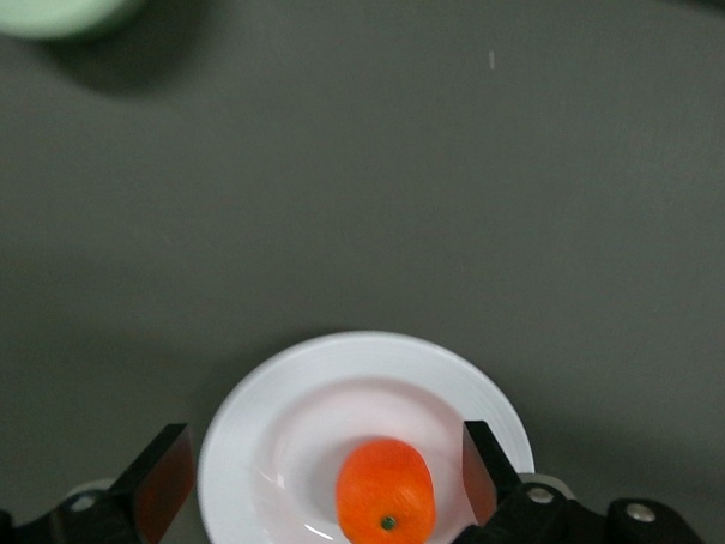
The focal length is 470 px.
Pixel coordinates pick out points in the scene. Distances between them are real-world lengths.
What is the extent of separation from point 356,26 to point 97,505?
28.2 cm

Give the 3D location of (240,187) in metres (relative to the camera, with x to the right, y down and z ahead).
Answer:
(-0.080, -0.055, 0.304)

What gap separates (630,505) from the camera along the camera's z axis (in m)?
0.099

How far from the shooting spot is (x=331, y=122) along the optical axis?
29.8 cm

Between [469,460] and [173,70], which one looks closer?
[469,460]

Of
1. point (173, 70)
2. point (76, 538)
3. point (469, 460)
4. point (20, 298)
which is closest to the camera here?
point (76, 538)

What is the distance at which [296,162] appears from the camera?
302 mm

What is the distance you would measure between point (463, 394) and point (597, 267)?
0.414ft

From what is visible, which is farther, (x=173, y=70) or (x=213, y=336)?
(x=213, y=336)

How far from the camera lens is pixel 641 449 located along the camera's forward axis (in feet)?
1.105

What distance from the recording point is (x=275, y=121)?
297mm

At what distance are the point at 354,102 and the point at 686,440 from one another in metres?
0.336

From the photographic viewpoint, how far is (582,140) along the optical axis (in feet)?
0.988

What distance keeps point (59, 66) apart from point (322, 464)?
0.313m

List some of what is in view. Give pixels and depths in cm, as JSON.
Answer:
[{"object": "pale plate", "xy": [271, 439], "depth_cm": 31.3}, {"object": "orange", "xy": [387, 497], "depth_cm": 27.5}]

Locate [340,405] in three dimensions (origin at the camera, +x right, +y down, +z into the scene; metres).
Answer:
(-0.015, 0.091, 0.315)

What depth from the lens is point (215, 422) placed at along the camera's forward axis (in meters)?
0.297

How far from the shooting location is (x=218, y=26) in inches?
11.24
